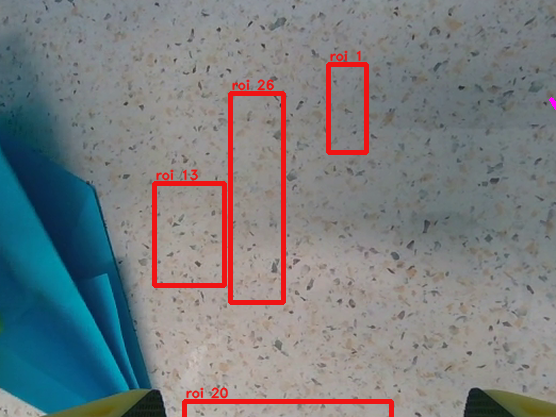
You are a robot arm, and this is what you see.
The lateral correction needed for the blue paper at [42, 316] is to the left.
